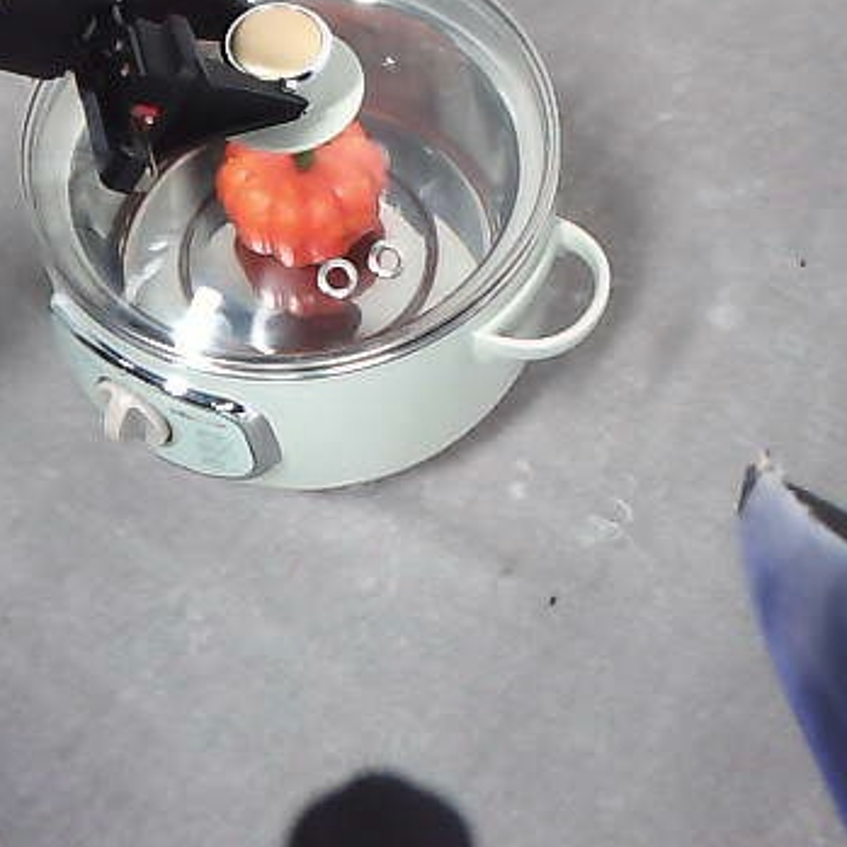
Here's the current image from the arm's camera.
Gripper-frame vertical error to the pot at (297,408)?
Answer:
down 13.5cm
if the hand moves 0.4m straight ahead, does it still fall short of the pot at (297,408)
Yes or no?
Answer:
no
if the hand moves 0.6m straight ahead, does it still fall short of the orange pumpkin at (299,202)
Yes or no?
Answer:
no
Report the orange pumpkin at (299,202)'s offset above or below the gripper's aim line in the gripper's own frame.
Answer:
down 7.7cm
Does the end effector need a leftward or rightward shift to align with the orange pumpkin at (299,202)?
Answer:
left
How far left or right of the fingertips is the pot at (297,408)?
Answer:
left 2.5cm
